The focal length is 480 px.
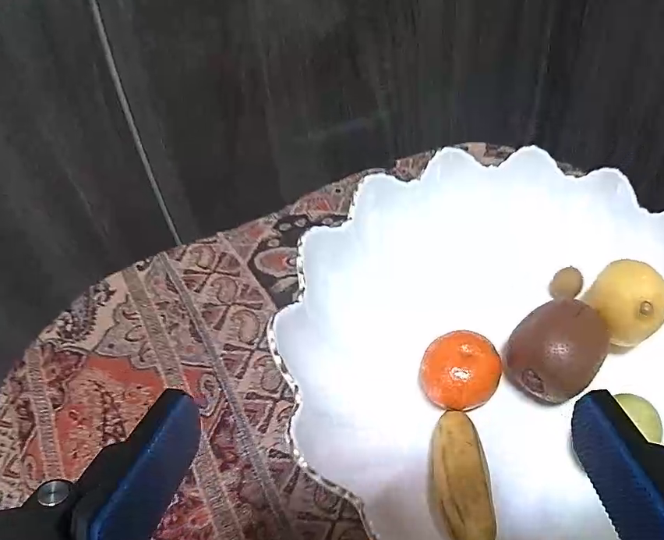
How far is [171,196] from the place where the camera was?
40.0cm

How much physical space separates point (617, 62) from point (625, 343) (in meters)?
0.309

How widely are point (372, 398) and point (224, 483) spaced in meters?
0.100

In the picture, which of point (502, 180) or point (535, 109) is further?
point (535, 109)

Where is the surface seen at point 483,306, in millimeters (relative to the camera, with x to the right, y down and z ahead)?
(101, 25, 308)

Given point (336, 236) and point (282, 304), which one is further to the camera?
point (282, 304)

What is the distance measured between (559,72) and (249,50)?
1.163 ft

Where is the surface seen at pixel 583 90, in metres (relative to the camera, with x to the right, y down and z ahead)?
(0.273, -0.198, 0.449)

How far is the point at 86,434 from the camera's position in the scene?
0.908 feet

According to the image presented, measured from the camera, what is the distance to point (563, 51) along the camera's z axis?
1.481ft

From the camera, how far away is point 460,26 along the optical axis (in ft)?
1.336

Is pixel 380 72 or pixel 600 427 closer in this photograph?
pixel 600 427

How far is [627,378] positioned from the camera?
25.9cm

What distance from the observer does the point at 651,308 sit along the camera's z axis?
23.1 centimetres

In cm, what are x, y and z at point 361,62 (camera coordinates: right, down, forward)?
(2.3, -18.2, 39.3)

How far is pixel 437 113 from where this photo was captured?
0.473 m

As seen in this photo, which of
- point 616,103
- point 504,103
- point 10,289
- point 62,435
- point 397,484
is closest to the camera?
point 397,484

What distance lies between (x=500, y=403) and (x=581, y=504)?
7.9 cm

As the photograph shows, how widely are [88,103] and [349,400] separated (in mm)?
278

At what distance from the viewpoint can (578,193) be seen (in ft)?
1.002

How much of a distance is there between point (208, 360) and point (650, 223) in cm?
31.6

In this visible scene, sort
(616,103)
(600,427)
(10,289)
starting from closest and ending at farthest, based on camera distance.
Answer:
(600,427) < (10,289) < (616,103)

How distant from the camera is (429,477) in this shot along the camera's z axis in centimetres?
23.5
